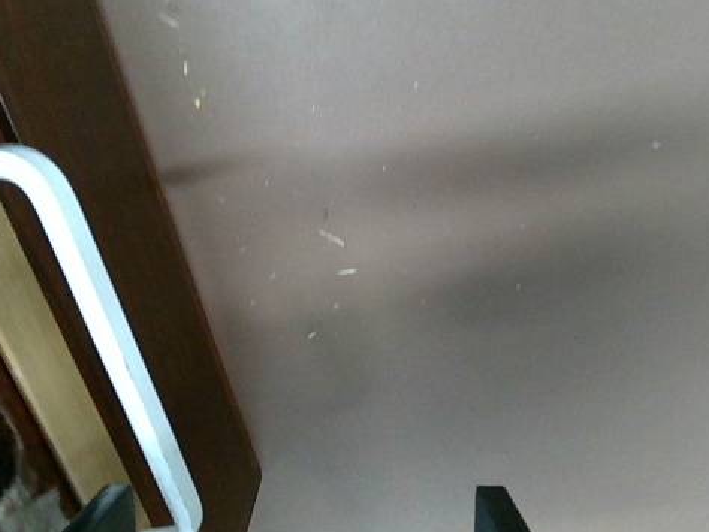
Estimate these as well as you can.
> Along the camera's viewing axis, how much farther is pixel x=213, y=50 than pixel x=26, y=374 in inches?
4.6in farther.
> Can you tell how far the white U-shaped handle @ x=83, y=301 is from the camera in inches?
Around 7.2in.
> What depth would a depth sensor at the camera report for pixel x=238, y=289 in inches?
Depth: 13.8in.
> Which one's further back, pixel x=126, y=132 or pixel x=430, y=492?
It would be pixel x=430, y=492.
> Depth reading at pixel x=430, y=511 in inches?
I'd estimate 15.9in.
